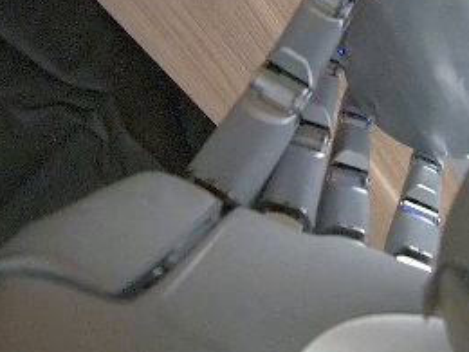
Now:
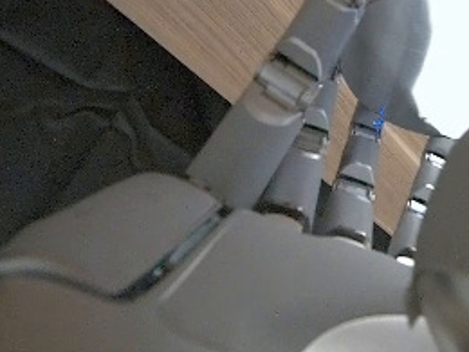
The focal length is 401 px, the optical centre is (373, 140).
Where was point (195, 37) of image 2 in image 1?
[186, 42]
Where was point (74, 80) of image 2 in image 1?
[51, 72]
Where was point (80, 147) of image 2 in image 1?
[47, 141]
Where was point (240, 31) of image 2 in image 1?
[233, 41]
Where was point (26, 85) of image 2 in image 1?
out of view
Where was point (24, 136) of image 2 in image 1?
out of view
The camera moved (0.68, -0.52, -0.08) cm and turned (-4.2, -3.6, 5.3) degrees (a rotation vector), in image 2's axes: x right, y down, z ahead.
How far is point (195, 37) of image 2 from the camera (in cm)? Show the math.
Same point in image 1: (186, 42)
Lens distortion: small, but non-square pixels can throw off triangulation
Depth by eye ~ 30.1 cm
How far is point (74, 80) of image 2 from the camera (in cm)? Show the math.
Same point in image 1: (51, 72)
Lens distortion: small, but non-square pixels can throw off triangulation
Depth by eye ~ 36.1 cm
